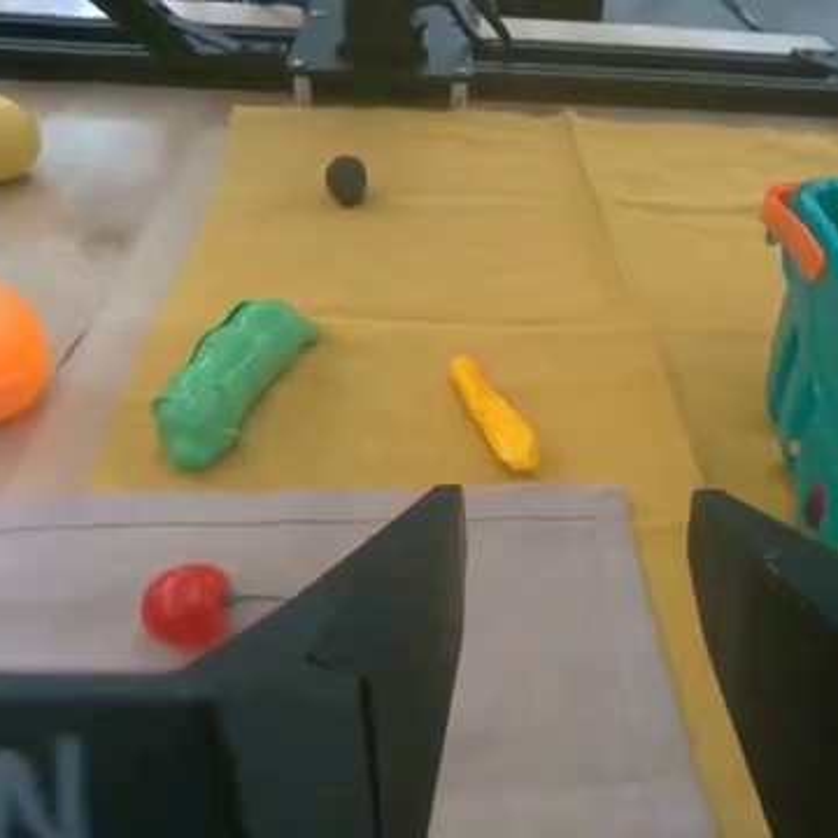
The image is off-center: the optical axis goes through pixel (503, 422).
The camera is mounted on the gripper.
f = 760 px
[request] camera frame is x forward, y right, z down. where is the red berry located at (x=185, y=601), in mm?
[reply] (217, -90, 54)
